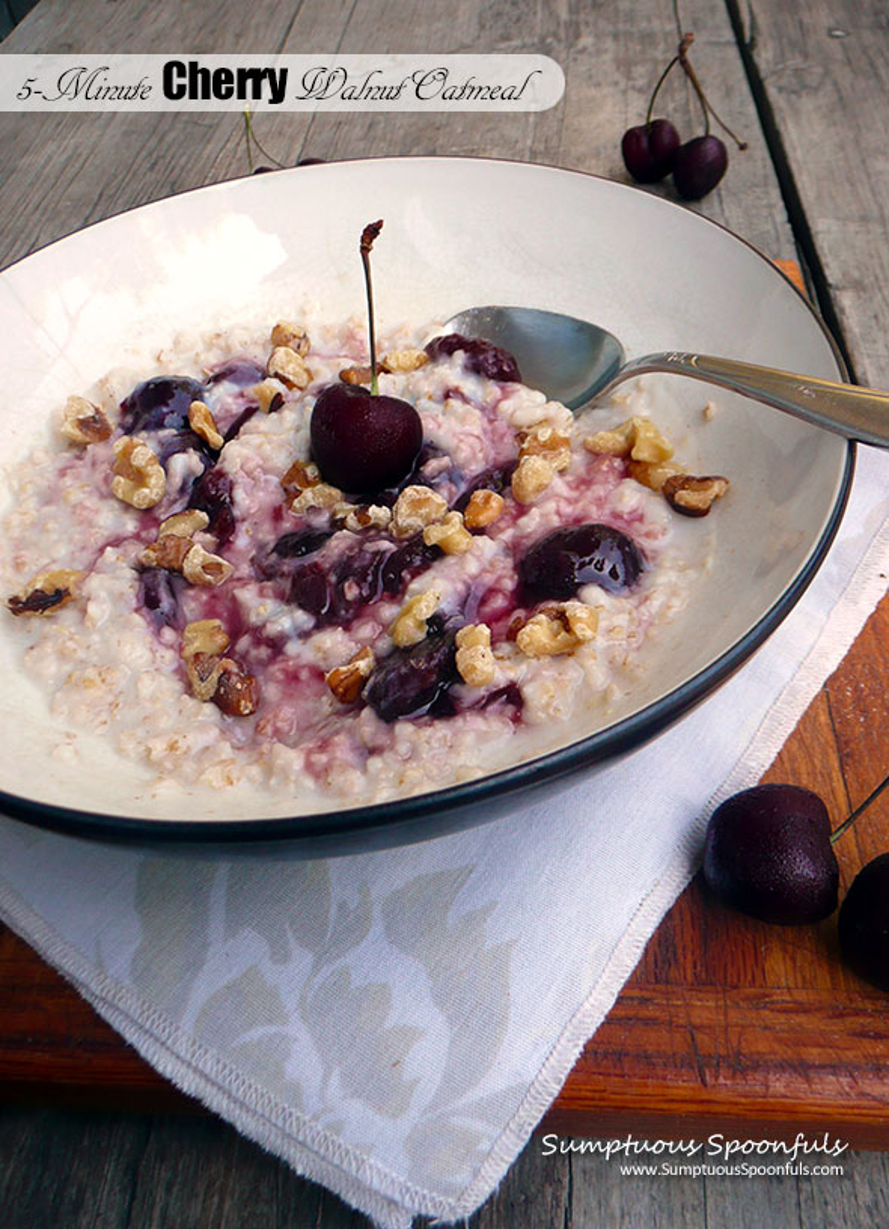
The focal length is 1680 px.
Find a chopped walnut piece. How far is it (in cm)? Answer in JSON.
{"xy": [632, 442], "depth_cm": 35.0}
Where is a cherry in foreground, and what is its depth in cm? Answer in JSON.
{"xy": [365, 420], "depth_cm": 33.8}
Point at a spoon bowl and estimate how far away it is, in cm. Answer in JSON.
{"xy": [549, 350], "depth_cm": 38.3}
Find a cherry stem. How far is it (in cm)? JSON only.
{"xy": [368, 283], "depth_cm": 34.0}
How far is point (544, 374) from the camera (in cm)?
37.8
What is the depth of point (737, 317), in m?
0.36
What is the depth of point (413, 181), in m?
0.41
